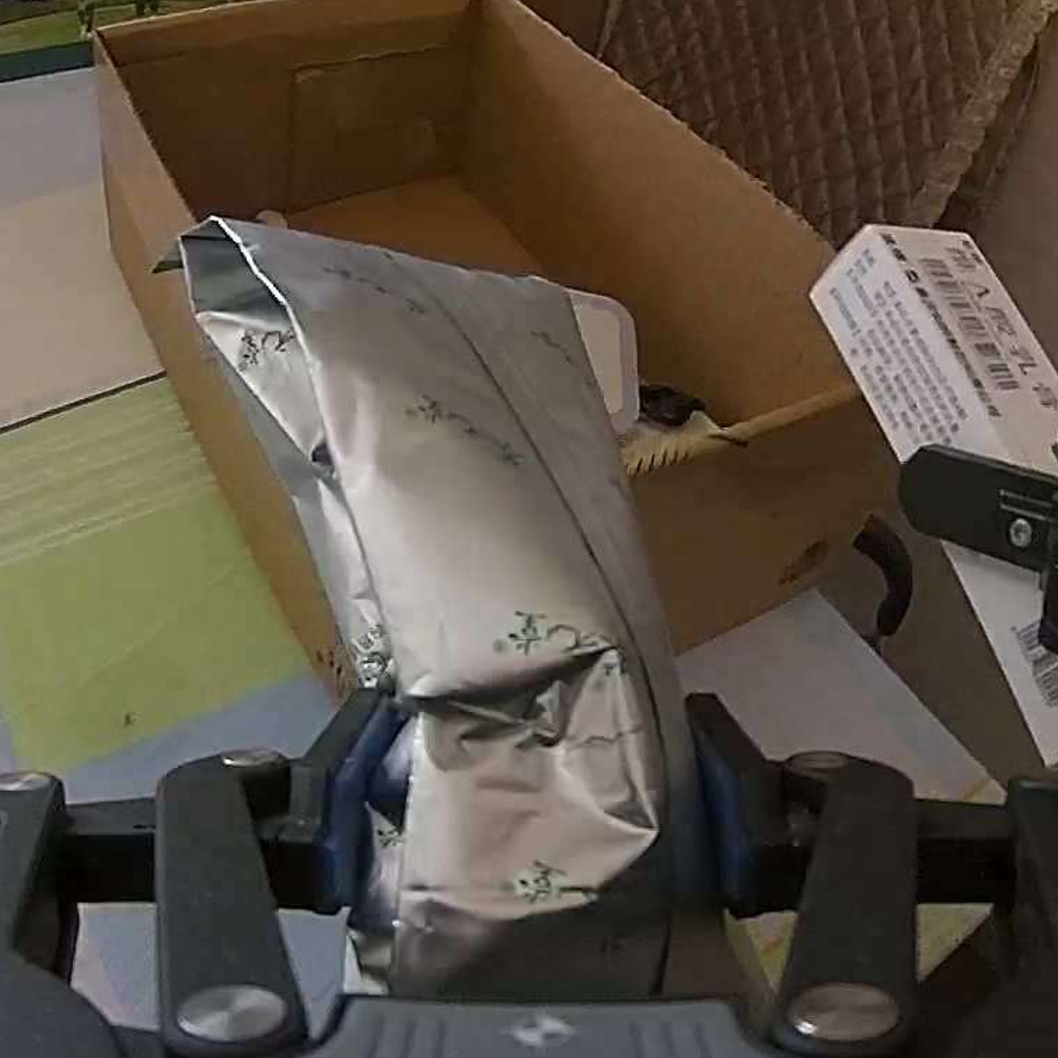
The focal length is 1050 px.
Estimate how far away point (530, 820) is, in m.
0.10
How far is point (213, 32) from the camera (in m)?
0.44
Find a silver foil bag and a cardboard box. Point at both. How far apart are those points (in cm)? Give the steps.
Silver foil bag: pixel (422, 407), depth: about 12.0 cm
Cardboard box: pixel (430, 121), depth: about 54.4 cm
Gap across the image: about 18.2 cm
Depth gap = 54.4 - 12.0 = 42.4 cm
Straight-line distance = sqrt(gap across the image^2 + depth gap^2) = sqrt(18.2^2 + 42.4^2) = 46.1 cm
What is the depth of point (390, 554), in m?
0.11
